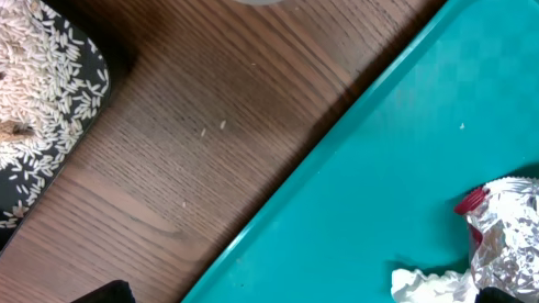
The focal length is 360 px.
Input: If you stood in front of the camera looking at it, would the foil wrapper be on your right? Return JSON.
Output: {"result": "no"}
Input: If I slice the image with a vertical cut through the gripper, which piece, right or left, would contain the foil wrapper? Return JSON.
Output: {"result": "right"}
